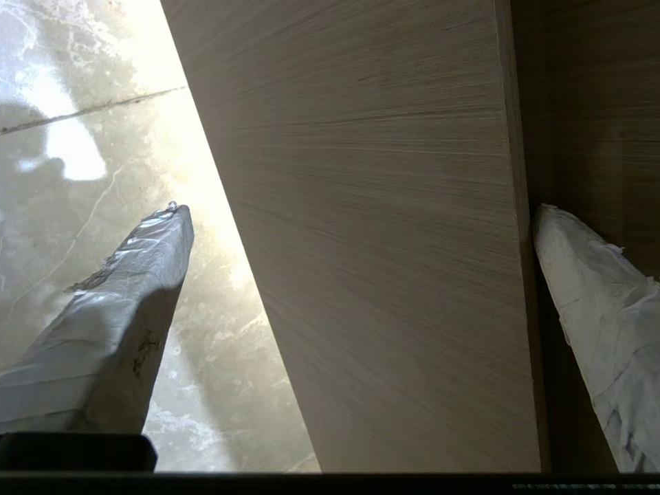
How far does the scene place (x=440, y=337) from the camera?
0.178 metres

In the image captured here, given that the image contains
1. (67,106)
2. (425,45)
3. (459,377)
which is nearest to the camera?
(425,45)

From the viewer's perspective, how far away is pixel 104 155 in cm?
48.0

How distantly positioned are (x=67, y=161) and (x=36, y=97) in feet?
0.220

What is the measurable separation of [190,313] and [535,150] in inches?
20.00

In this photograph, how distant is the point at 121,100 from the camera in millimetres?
478

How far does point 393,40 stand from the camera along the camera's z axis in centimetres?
13.8

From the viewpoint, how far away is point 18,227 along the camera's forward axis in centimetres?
45.3

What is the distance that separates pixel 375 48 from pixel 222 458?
61.9 cm

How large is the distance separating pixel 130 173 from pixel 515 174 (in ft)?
1.537

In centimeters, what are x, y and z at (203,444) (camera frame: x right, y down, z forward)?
(-17.4, 27.0, 60.0)

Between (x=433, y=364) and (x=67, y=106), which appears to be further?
(x=67, y=106)

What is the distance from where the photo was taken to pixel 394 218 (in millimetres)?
174

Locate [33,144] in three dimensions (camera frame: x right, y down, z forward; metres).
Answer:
(-0.304, -0.105, 0.447)

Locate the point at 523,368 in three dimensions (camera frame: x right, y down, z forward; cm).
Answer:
(6.4, 4.0, 14.7)

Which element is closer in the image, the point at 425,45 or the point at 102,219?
the point at 425,45

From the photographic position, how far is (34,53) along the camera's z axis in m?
0.433

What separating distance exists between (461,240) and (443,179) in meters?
0.021

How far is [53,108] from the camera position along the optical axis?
0.449 meters

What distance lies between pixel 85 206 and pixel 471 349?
457mm

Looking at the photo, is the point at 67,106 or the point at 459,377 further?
the point at 67,106

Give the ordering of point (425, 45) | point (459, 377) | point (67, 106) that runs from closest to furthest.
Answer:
point (425, 45)
point (459, 377)
point (67, 106)

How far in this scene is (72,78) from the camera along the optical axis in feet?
1.484
